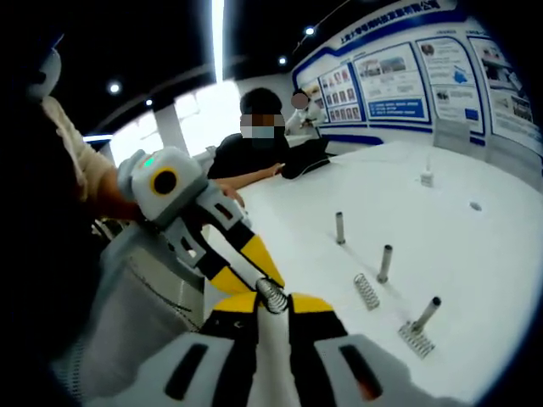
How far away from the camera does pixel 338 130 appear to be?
321.6cm

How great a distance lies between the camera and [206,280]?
0.946 ft

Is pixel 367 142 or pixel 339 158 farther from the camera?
pixel 367 142

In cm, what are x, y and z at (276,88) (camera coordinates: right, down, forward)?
(5.7, -326.7, 400.5)

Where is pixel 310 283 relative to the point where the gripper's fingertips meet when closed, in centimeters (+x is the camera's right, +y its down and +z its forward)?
(4.8, 4.2, 10.7)

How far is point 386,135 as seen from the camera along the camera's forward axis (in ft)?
6.884

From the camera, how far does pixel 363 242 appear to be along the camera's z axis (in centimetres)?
27.2

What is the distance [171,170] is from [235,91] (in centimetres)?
482.1

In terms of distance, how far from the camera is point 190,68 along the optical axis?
8.697 feet

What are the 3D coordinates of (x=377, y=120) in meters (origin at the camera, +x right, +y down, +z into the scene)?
(1.569, -1.355, 2.136)

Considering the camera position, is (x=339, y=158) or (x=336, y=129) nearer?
(x=339, y=158)

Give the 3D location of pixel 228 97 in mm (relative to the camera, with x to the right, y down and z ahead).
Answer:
(-1164, -2869, 3816)

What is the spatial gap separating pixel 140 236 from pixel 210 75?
187.19 inches

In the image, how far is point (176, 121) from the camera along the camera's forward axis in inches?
144.85

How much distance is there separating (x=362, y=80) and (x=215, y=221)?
9.855 feet

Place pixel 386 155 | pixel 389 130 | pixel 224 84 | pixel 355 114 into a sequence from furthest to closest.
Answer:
pixel 224 84 → pixel 355 114 → pixel 389 130 → pixel 386 155

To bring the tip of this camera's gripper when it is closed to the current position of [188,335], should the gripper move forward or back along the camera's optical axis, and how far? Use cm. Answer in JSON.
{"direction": "back", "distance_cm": 7.5}

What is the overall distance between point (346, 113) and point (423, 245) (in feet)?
10.803

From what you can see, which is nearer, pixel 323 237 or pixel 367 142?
pixel 323 237

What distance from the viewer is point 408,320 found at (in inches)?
5.07

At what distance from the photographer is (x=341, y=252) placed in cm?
26.9

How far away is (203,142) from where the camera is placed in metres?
4.077

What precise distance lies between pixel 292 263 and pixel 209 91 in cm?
487.2

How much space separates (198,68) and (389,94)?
3804 mm

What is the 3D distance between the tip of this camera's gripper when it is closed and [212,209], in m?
0.099

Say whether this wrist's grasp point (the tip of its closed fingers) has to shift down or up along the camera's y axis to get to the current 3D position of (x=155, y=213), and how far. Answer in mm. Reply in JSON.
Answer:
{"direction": "up", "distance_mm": 58}

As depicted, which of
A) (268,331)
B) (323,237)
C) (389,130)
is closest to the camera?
(268,331)
